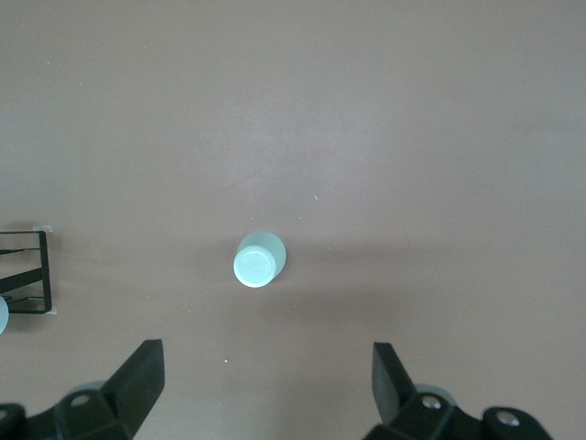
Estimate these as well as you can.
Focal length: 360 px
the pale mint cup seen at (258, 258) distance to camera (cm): 46.5
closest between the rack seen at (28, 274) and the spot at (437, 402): spot at (437, 402)
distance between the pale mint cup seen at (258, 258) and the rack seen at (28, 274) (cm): 35.5
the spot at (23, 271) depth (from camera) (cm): 55.8
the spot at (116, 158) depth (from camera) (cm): 53.9
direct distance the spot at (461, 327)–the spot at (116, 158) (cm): 59.5
